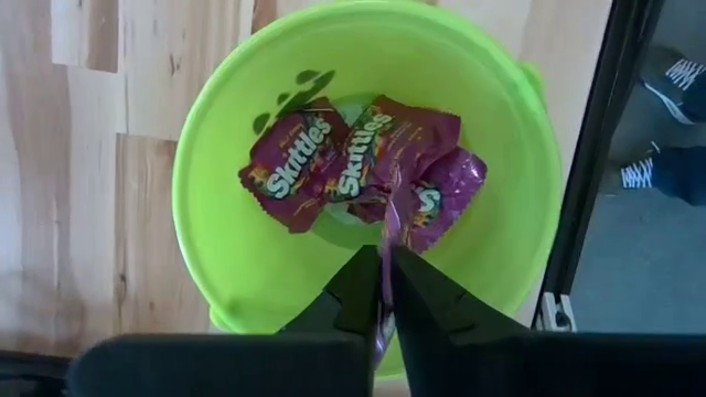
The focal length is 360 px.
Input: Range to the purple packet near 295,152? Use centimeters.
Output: 20.3
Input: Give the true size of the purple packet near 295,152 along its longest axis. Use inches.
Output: 2.8
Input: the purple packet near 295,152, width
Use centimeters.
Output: 4.3
